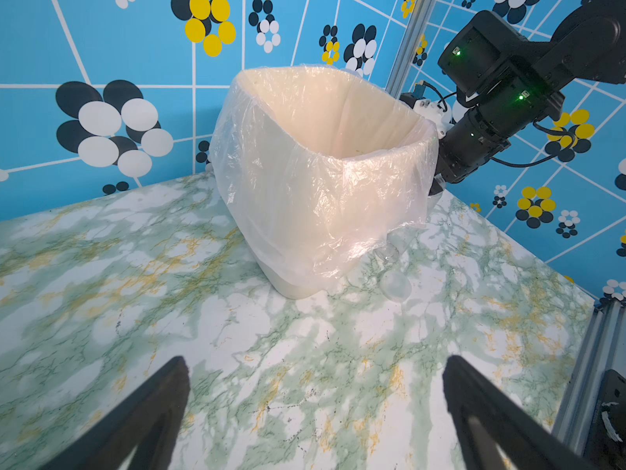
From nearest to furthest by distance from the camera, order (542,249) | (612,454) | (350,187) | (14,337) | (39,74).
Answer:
(350,187)
(14,337)
(39,74)
(612,454)
(542,249)

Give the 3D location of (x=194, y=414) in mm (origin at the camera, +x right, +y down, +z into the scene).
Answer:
(-138, 195, 316)

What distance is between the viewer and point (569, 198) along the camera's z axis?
607mm

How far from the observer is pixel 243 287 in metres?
0.431

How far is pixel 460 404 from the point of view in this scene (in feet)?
0.287

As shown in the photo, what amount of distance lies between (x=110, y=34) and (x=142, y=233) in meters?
0.284

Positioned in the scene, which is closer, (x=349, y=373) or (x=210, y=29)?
(x=349, y=373)

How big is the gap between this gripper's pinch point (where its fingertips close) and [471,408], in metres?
0.051

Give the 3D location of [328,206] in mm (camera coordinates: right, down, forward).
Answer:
(15, -25, 237)

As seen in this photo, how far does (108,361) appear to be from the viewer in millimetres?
329

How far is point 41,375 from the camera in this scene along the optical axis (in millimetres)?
307

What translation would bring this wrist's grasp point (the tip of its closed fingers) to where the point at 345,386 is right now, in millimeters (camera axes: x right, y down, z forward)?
(45, 148, 274)

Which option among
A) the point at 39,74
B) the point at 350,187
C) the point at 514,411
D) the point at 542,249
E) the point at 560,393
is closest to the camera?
the point at 514,411

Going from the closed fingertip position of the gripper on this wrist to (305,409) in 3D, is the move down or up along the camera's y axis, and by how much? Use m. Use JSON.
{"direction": "down", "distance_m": 0.160}

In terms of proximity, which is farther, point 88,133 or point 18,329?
point 88,133

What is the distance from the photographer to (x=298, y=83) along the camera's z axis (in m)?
0.373

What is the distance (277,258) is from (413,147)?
180 mm

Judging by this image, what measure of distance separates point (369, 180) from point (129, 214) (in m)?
0.449

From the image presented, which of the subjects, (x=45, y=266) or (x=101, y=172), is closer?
(x=45, y=266)

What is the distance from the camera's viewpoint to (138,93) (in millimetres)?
436

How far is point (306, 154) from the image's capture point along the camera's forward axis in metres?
0.231

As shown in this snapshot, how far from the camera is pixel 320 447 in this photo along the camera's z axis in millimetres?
324

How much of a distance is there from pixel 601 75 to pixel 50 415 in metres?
0.624

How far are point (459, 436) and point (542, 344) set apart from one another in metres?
0.558

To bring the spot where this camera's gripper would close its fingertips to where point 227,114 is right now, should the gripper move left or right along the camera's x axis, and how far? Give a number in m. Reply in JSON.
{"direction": "left", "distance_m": 0.095}

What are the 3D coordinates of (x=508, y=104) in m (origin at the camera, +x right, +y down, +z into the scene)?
(0.213, -0.133, 0.282)

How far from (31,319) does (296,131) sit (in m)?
0.425
